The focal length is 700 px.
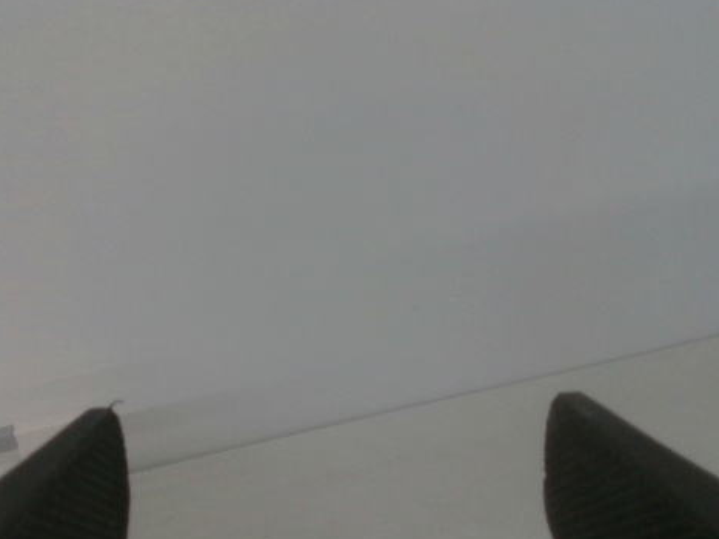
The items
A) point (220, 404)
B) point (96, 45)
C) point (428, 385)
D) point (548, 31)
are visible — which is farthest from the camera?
point (428, 385)

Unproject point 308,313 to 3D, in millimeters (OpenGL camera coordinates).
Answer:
(-44, -38, -600)

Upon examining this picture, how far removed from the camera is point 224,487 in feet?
1.96

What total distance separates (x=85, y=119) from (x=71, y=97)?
0.02 metres

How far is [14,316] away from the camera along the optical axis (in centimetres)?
52.5

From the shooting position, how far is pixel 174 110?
1.603 ft

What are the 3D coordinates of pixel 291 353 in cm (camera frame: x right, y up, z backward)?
(-6.0, -7.5, -61.6)

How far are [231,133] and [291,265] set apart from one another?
0.12m

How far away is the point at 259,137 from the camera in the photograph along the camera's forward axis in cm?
51.4

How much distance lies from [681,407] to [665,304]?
11.3cm

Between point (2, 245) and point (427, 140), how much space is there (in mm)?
330

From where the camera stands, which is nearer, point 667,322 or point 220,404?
point 220,404

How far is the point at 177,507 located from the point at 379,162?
1.092 feet

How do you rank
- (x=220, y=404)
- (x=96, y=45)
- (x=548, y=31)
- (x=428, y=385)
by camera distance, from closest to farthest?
(x=96, y=45), (x=548, y=31), (x=220, y=404), (x=428, y=385)

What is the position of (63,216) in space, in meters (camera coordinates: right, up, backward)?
(-0.216, 0.039, -0.501)

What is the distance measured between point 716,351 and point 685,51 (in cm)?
30.4

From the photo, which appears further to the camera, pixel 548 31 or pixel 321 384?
pixel 321 384

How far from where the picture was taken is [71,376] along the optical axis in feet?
1.85

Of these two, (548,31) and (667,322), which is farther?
(667,322)

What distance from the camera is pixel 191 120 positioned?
495mm

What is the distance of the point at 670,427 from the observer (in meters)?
0.63

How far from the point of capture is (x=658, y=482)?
0.09 metres

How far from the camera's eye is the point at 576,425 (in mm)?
107
